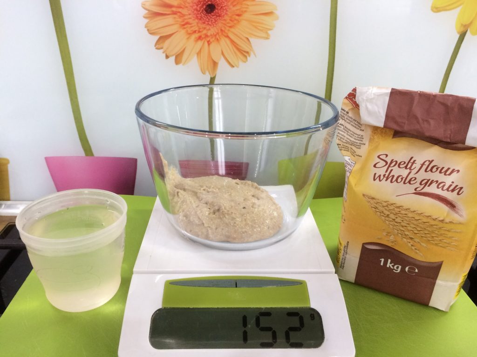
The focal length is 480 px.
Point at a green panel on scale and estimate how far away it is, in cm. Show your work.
Location: (235, 292)
Edges: (163, 293), (306, 292)
Size in the image = √((306 - 163)² + (293 - 292)²) = 143 px
True size ≈ 13.0 cm
Distance = focal length · true size / size in the image = 480 · 13.0 / 143 = 43.6 cm
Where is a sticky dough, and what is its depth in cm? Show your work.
Location: (222, 207)
Edges: (167, 192), (281, 223)
Size in the image = √((281 - 167)² + (223 - 192)²) = 118 px
True size ≈ 12.0 cm
Distance = focal length · true size / size in the image = 480 · 12.0 / 118 = 48.8 cm
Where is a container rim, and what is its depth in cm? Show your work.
Location: (237, 135)
Edges: (136, 113), (336, 120)
Size in the image = √((336 - 136)² + (120 - 113)²) = 200 px
True size ≈ 17.8 cm
Distance = focal length · true size / size in the image = 480 · 17.8 / 200 = 42.7 cm
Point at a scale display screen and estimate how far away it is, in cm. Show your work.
Location: (236, 328)
Edges: (151, 328), (322, 327)
Size in the image = √((322 - 151)² + (328 - 327)²) = 171 px
True size ≈ 14.6 cm
Distance = focal length · true size / size in the image = 480 · 14.6 / 171 = 41.0 cm
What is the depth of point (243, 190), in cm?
49.9
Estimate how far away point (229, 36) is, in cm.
60.1
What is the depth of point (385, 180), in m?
0.433
